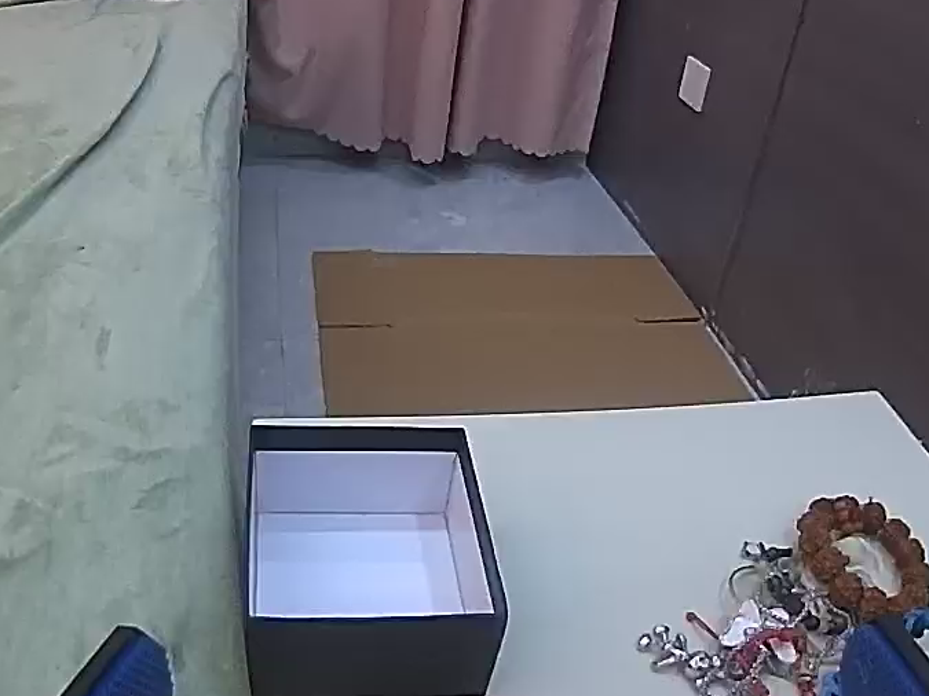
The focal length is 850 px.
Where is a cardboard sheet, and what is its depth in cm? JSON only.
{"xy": [419, 330], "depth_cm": 138.4}
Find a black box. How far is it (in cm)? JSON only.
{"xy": [372, 567], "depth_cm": 40.6}
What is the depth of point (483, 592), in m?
0.348
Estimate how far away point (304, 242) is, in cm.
155.8
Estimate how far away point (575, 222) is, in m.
1.784
